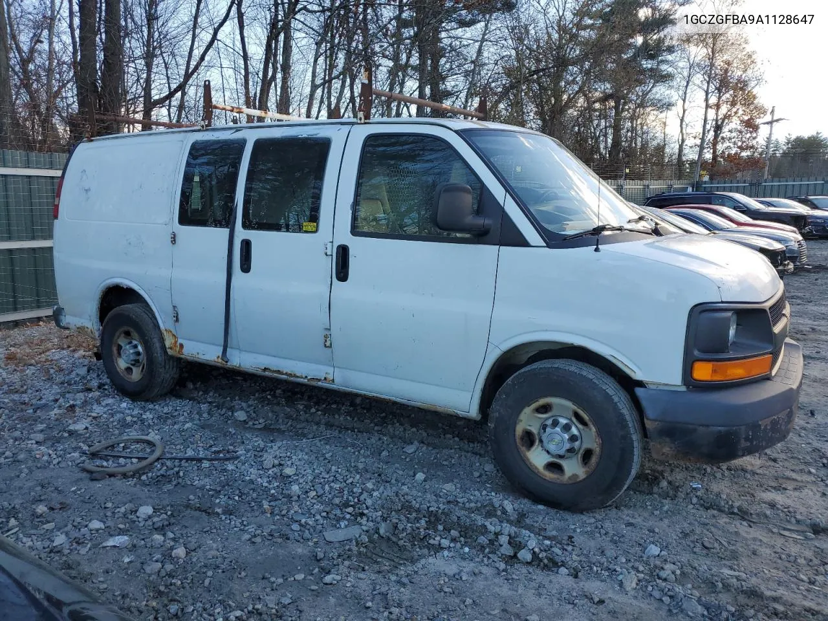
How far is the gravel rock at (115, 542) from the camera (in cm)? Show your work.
Opposite edges: (102, 542), (128, 542)
True size ≈ 13.0 cm
Size in the image = 128 - 102 = 26 px
Focal length ≈ 680 px
Depth = focal length × true size / size in the image = 680 × 13.0 / 26 = 340.0 cm
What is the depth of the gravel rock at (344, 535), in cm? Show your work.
Opposite edges: (323, 537), (362, 531)
True size ≈ 20.4 cm
Size in the image = √((362 - 323)² + (537 - 531)²) = 39 px
Depth = focal length × true size / size in the image = 680 × 20.4 / 39 = 355.7 cm
